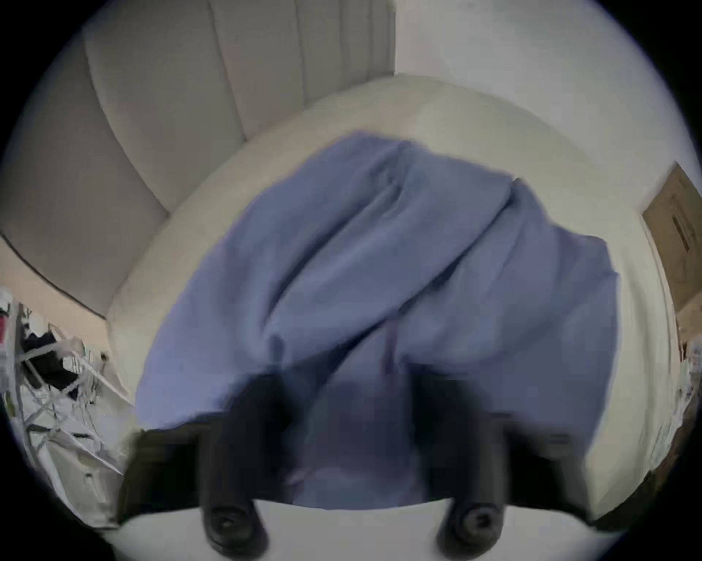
For the point at column 203, row 185 versus the point at column 408, row 267, the deeper object is the point at column 203, row 185.
For the point at column 320, row 175 versus the point at column 486, row 342, the deeper object is the point at column 320, row 175.
For the point at column 210, row 179 versus the point at column 433, row 191, the deeper object is the point at column 210, row 179.
The z-distance from the camera to the point at column 327, row 138 is 0.223 m.
A straight line from the point at column 486, row 342 to the point at column 210, row 179 would be 0.345 m long.
In the real scene, the point at column 433, row 191 and the point at column 320, row 175 are separated by 0.113 m, point to point.
The actual distance between the point at column 203, row 185 and the point at column 327, row 138 is close to 0.171 m.
